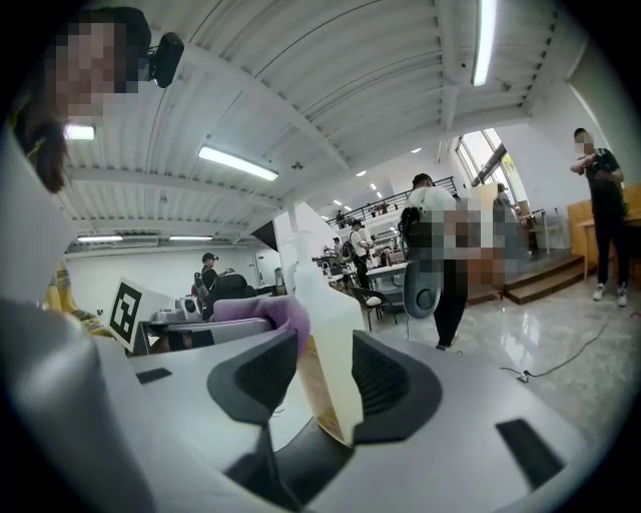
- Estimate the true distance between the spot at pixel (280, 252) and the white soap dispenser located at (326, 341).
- Roughly 13.5 ft in a straight line.
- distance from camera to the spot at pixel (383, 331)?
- Around 6.1 ft.
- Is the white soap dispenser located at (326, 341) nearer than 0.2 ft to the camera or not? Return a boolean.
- false
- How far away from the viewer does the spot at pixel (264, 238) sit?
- It's roughly 16.9 ft from the lens.
